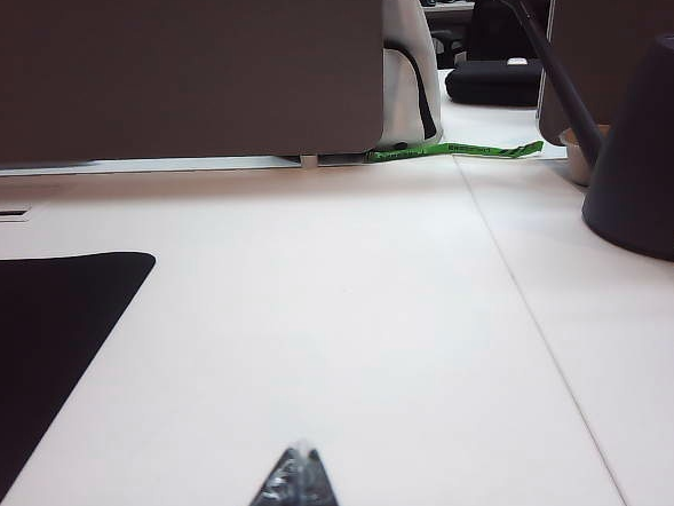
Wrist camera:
From the lens, the point at <2, 267> is about 496 mm away.
Along the camera's viewing axis, the point at <552, 303> is 407 mm out.
Measured from the camera, the farther of the point at <80, 153> and the point at <70, 232> is the point at <80, 153>.
Relative to the camera, the point at <258, 128> sits at a depth of 677 mm.
